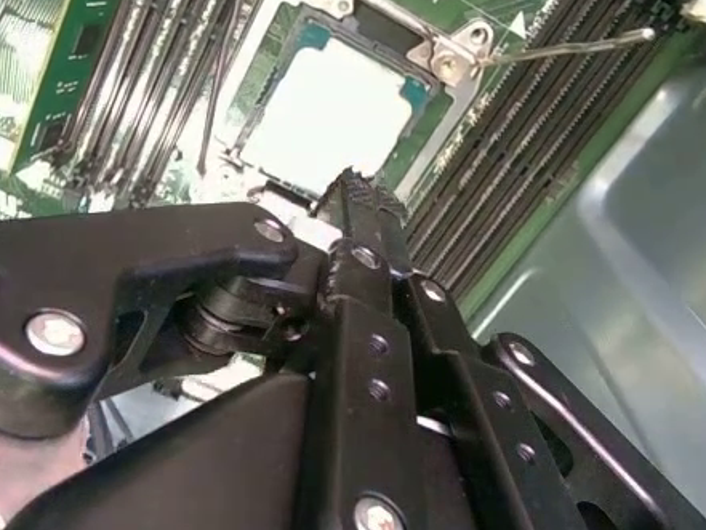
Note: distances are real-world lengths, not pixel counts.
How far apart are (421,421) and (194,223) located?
4.7 centimetres

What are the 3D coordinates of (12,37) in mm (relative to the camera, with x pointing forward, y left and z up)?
(198, 111, 74)

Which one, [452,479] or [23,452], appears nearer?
[23,452]

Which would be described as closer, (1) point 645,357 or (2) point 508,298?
(1) point 645,357

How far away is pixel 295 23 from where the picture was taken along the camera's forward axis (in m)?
0.199

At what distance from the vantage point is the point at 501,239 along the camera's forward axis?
24.2cm

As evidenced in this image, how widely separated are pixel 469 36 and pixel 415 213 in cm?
6.5

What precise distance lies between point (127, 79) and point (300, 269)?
0.410 ft

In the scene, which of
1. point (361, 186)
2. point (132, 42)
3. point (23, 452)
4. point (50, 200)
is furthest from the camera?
point (50, 200)

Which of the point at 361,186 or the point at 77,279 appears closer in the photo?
the point at 77,279

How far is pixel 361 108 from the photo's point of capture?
8.20 inches

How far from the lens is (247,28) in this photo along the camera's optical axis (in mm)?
200

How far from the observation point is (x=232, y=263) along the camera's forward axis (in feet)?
0.329

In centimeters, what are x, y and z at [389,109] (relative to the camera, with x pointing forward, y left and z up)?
(20.9, -1.2, 5.1)

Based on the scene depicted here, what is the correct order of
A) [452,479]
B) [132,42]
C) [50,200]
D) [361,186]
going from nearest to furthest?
[452,479] → [361,186] → [132,42] → [50,200]

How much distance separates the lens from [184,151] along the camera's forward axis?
220 mm

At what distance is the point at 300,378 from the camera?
86 mm

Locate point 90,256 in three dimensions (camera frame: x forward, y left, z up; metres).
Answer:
(0.081, 0.034, 0.001)

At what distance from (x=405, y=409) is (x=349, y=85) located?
144 mm

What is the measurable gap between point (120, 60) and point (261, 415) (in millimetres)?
163

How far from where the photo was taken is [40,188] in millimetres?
226

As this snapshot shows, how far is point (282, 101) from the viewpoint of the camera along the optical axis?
0.675 ft

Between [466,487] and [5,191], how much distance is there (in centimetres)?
20.9
